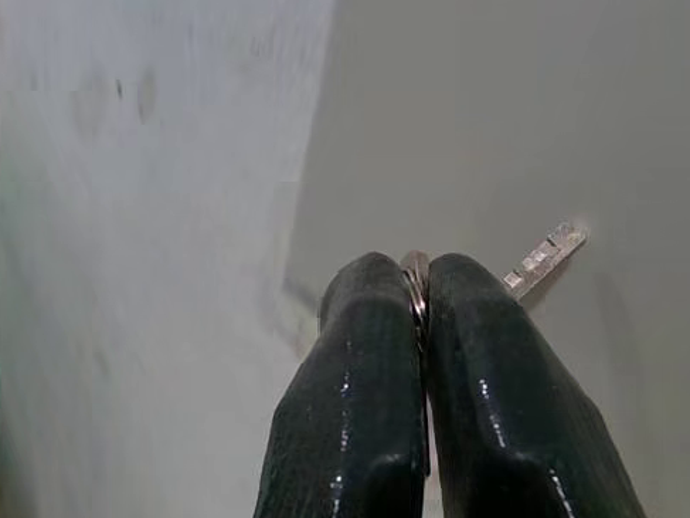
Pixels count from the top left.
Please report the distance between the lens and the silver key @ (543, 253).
about 11.8cm
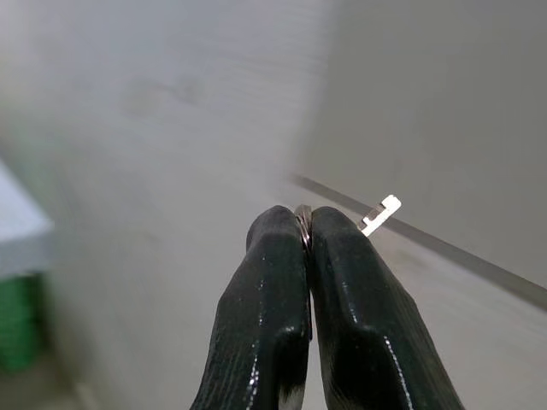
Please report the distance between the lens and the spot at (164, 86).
about 34.0cm
